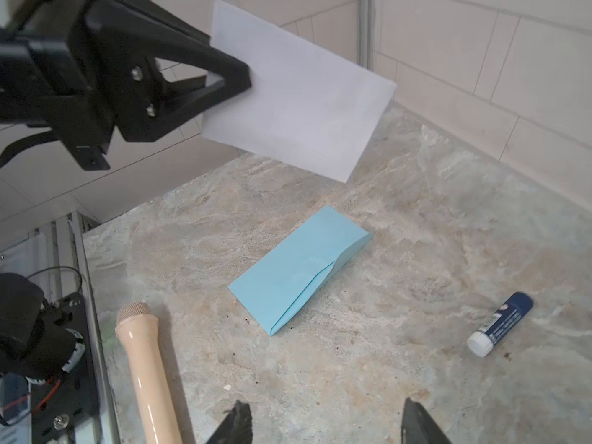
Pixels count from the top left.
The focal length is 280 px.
From this camera angle, which side of the light blue envelope located at column 275, row 287 should you avoid searching to find the blue glue stick located at column 513, row 310: right or left?

left

If this image were rotated a full 360 degrees, on which side of the light blue envelope located at column 275, row 287 would the blue glue stick located at column 513, row 310 be, left or right?

right

